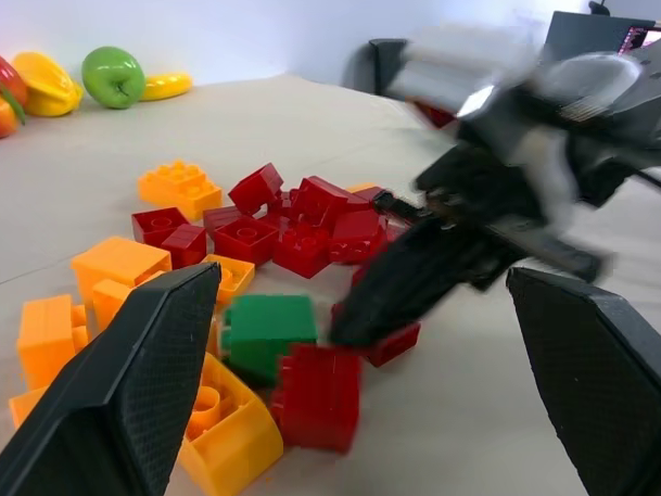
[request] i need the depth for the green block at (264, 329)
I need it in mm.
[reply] Around 191 mm.
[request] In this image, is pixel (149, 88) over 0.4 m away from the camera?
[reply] Yes.
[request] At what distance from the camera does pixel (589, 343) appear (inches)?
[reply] Around 2.8 in.
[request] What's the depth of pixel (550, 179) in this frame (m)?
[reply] Around 0.161 m.
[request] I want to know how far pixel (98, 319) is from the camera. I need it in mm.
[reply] Around 204 mm.
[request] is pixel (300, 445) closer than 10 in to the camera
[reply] Yes.
